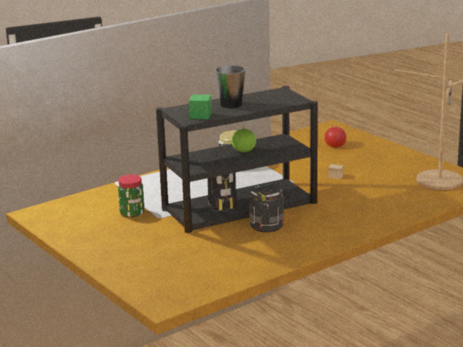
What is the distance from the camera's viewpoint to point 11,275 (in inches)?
124.08

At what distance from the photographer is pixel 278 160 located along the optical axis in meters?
2.602

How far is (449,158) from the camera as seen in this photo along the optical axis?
5120mm

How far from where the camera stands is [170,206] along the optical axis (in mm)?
2657

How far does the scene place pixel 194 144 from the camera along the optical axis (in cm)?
343.6

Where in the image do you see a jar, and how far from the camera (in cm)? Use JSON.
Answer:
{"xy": [266, 208], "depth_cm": 250.7}

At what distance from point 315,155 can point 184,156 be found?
0.371 meters

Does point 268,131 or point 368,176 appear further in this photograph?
point 268,131

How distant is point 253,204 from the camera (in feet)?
8.267

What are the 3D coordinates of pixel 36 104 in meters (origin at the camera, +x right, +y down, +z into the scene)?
(-0.579, -0.205, 3.030)

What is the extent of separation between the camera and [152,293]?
226.5 centimetres

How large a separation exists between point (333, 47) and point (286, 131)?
415.3 centimetres

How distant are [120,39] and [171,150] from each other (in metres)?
0.439

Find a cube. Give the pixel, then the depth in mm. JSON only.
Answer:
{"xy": [200, 106], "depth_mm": 2477}

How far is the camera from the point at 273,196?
2.503 meters

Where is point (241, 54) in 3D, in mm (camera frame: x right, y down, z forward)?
(33, -402, 3443)

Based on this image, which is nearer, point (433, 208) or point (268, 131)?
point (433, 208)

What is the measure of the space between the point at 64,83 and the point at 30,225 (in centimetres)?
60.9

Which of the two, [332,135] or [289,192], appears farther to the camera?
[332,135]
